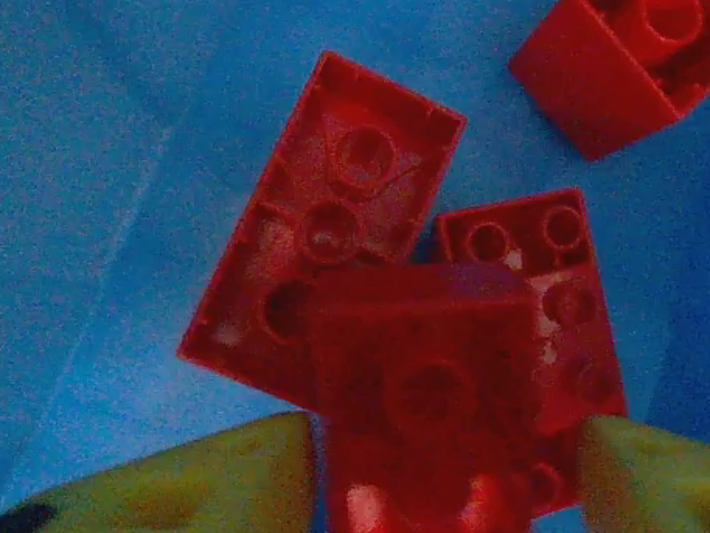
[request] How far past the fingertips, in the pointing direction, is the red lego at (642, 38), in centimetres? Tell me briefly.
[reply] Looks like 5.1 centimetres.
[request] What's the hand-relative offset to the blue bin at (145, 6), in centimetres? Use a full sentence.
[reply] It needs 5.2 centimetres to the left, 5.9 centimetres up and 4.0 centimetres forward.
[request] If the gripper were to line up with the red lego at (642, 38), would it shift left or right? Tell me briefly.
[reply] I'd say right.
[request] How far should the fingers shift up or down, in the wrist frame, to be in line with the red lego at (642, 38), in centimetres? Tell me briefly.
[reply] Should be 5.2 centimetres up.
